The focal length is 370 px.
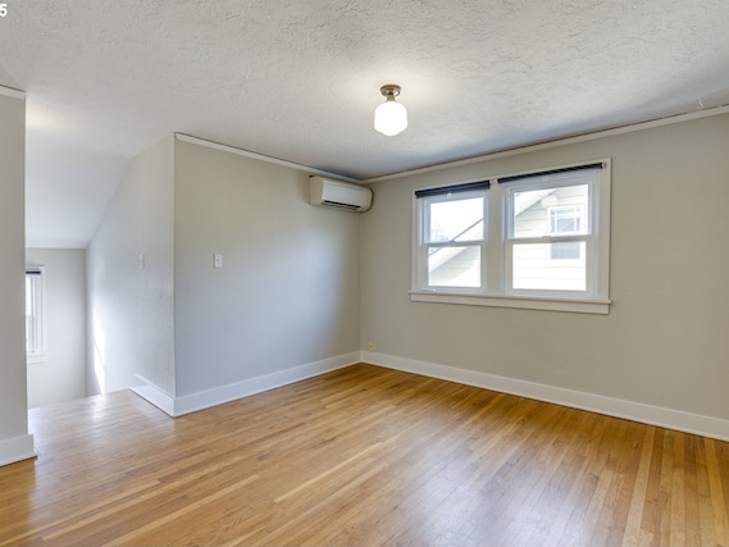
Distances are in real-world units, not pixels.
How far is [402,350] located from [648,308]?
238 cm

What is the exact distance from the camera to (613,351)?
304cm

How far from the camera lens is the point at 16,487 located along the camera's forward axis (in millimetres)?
1969

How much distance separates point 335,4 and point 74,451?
3.00 metres

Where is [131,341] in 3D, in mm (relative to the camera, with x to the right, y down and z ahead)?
(-2349, 685, 3683)

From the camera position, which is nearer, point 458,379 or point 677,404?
point 677,404

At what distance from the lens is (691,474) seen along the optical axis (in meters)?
2.17

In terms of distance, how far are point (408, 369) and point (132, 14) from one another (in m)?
3.83

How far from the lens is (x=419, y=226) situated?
13.9ft

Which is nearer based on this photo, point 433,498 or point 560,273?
point 433,498

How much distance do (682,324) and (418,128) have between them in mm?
2460

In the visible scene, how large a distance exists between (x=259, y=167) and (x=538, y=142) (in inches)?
103

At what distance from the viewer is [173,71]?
2.07 m

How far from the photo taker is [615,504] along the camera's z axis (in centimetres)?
192

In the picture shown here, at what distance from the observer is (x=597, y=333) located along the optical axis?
3.11 meters

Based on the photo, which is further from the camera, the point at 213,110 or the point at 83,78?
the point at 213,110

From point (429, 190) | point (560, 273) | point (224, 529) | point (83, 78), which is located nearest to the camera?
point (224, 529)

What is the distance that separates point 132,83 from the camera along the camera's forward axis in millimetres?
2201

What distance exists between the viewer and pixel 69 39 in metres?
1.77

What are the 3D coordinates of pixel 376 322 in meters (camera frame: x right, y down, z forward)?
(0.14, 0.61, 4.63)

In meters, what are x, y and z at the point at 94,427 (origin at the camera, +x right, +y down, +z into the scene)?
(-2.03, 1.15, 2.74)

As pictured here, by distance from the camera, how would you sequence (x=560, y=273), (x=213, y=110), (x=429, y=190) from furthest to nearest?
(x=429, y=190) > (x=560, y=273) > (x=213, y=110)

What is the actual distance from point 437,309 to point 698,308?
2125 millimetres
